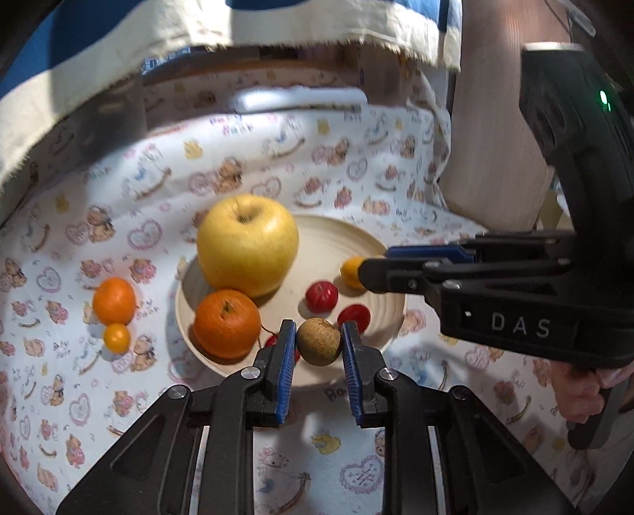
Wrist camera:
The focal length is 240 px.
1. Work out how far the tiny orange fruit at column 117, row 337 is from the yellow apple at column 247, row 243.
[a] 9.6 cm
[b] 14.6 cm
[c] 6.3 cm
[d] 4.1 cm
[b] 14.6 cm
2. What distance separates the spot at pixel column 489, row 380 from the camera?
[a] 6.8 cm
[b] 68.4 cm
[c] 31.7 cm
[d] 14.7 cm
[d] 14.7 cm
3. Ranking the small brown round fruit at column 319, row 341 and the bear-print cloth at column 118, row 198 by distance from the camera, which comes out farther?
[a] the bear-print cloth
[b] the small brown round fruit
[a] the bear-print cloth
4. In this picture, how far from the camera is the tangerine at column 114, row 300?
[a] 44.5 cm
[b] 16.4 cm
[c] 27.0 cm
[b] 16.4 cm
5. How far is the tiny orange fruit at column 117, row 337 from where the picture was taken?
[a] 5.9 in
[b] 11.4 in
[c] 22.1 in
[a] 5.9 in
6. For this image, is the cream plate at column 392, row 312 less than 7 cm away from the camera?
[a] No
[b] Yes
[a] No
